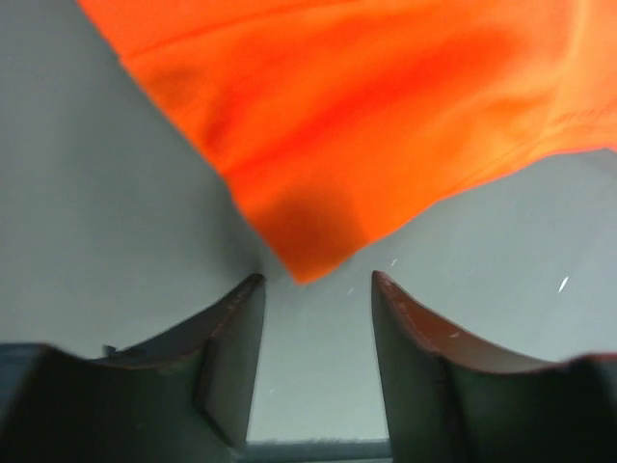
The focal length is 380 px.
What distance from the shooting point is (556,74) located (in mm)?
137

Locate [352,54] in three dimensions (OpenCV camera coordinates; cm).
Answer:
(1.2, -5.6, 11.8)

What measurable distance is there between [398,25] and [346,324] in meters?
0.123

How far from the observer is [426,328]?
3.45 inches

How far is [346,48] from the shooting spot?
11.7 centimetres

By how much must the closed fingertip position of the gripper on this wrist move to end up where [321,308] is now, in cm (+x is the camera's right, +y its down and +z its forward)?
(0.3, 1.5, 1.8)

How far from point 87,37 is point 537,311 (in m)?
0.247

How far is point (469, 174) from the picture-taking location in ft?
0.487

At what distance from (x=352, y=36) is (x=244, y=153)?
50mm

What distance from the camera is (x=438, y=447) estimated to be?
0.069m

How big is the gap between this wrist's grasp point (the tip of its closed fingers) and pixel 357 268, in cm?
2.4

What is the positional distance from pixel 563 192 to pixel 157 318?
7.81 inches

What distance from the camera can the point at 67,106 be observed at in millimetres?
109

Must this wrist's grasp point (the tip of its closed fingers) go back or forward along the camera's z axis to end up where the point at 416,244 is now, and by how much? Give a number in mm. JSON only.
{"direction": "forward", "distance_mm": 21}

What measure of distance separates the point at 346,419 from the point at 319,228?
12.3 centimetres

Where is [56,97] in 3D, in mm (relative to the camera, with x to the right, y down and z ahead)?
(-74, -39, 107)

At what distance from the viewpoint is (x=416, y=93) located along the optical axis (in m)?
0.126

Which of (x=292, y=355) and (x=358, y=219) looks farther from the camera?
(x=292, y=355)

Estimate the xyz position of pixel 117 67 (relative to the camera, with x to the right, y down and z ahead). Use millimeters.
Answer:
(-57, -48, 109)

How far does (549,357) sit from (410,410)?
214mm

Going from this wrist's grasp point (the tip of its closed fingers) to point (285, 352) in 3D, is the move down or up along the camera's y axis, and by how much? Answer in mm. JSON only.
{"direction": "down", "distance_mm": 36}

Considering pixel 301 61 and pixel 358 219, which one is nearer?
pixel 301 61

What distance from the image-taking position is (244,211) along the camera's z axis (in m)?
0.128

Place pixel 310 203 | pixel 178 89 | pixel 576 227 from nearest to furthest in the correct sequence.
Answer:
pixel 178 89 < pixel 310 203 < pixel 576 227

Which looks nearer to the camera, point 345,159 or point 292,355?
point 345,159

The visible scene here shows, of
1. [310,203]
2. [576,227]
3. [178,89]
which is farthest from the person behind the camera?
[576,227]

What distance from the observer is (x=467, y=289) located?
19.3 cm
